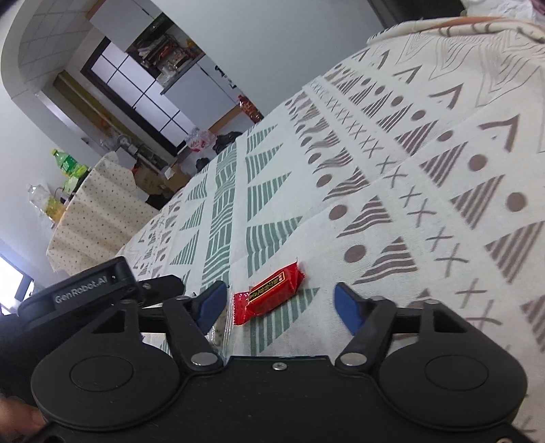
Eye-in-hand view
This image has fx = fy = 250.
Input: What's the depth to the surface at (172, 245)? (in inches) Use a full sentence.
Output: The distance between the lens and the surface at (172, 245) is 16.3 inches.
Input: Between the surface at (169, 67) and the surface at (96, 255), what's closest to the camera? Use a full sentence.
Output: Comparing the surface at (169, 67) and the surface at (96, 255), the smaller distance from the camera belongs to the surface at (96, 255).
Input: how far away is the surface at (343, 78) from the camera in this shot
(in inches) Tell me briefly.
Output: The surface at (343, 78) is at a depth of 13.5 inches.
